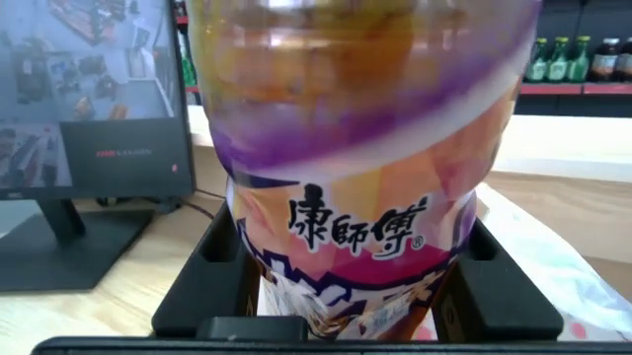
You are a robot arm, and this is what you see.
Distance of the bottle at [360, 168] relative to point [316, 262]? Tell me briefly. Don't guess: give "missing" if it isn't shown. Straight line: 24 mm.
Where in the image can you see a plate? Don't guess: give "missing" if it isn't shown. missing
